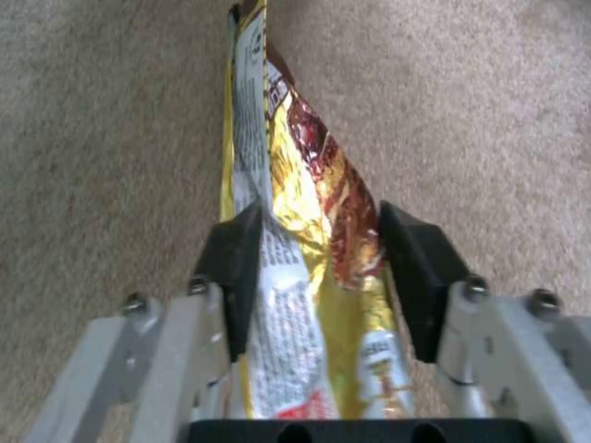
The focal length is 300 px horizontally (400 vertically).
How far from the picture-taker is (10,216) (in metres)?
0.155

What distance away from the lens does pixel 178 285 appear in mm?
151

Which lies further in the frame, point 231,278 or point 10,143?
point 10,143

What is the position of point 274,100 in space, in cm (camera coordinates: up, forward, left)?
(4.2, 13.6, 1.0)

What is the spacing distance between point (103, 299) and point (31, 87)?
0.391ft

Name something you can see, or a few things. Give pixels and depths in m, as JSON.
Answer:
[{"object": "wrapper", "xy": [308, 258], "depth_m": 0.124}]

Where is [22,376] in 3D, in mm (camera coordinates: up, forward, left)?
(-52, 132, 122)

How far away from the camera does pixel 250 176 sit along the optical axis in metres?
0.133

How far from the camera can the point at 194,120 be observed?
7.22 inches

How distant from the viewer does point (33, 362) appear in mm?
134

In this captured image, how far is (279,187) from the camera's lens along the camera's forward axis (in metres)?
0.129

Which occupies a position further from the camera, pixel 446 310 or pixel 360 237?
pixel 360 237

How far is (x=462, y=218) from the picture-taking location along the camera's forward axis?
0.589 ft

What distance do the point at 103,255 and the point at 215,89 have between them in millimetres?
99

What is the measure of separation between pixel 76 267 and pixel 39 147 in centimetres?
6.4

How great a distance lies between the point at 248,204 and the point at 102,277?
0.271 feet

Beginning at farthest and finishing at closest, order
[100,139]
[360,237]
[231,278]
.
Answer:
1. [100,139]
2. [360,237]
3. [231,278]

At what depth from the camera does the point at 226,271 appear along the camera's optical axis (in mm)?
91
